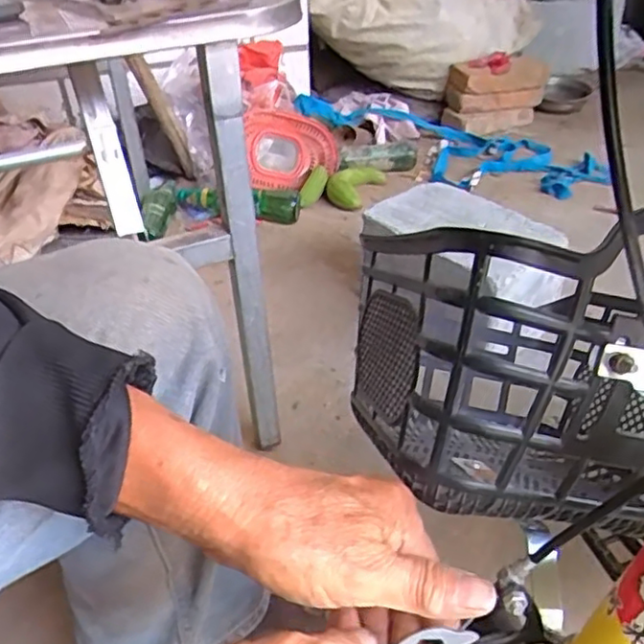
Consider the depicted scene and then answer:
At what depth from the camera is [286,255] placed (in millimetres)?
1291

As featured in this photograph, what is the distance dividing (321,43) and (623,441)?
1.742 meters

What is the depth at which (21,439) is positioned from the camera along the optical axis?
265 millimetres

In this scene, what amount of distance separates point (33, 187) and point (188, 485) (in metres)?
1.133

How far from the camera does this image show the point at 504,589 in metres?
0.289

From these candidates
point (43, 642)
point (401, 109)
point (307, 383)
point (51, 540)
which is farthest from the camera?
point (401, 109)

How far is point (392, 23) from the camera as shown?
65.14 inches

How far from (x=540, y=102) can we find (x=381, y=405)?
1625mm

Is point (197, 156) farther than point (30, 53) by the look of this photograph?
Yes

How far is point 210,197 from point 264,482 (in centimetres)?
117.3

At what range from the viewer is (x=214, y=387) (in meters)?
0.375

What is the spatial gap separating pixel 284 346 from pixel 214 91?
1.731ft

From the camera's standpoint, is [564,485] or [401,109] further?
[401,109]

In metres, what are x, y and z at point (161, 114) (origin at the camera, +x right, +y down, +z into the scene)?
(-0.365, -0.472, 1.472)

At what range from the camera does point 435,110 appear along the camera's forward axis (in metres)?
1.769

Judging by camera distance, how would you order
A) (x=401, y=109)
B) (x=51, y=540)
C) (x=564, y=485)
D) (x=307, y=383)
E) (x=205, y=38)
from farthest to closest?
(x=401, y=109) → (x=307, y=383) → (x=205, y=38) → (x=51, y=540) → (x=564, y=485)

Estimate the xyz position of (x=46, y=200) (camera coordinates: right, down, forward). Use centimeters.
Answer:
(-52.6, -23.2, 123.6)

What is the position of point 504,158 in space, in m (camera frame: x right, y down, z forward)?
(0.428, -0.383, 1.517)

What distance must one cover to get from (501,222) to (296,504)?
823mm

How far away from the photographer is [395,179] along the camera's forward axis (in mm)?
1551

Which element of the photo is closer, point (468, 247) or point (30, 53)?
point (468, 247)

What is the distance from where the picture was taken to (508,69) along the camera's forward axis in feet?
5.251

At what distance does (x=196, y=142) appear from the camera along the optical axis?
4.821 ft
